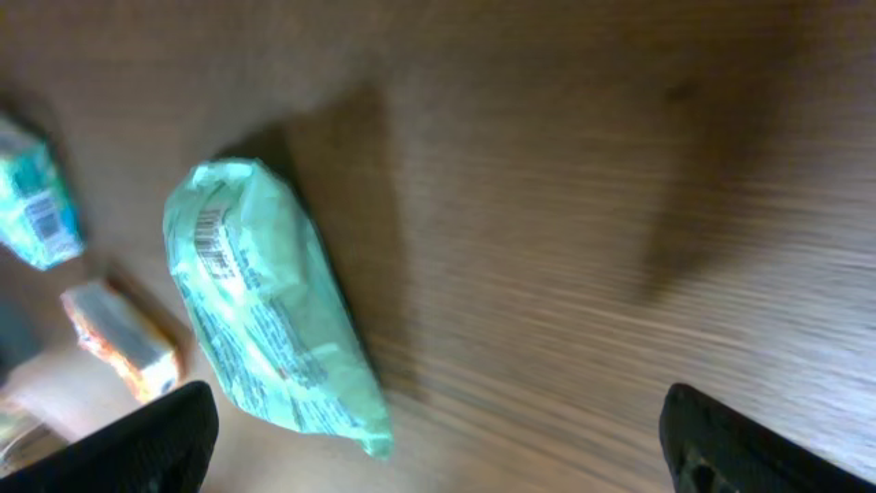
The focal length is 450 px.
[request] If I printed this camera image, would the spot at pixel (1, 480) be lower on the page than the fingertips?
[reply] Yes
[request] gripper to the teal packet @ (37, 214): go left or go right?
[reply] Left
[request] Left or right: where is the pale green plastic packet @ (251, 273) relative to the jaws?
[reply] Left
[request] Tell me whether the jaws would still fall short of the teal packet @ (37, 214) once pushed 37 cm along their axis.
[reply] No
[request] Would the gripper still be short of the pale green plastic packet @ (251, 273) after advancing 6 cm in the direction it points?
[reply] No
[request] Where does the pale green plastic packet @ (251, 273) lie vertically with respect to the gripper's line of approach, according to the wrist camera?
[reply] Up 0.7 cm
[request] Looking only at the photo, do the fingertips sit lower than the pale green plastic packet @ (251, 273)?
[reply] Yes
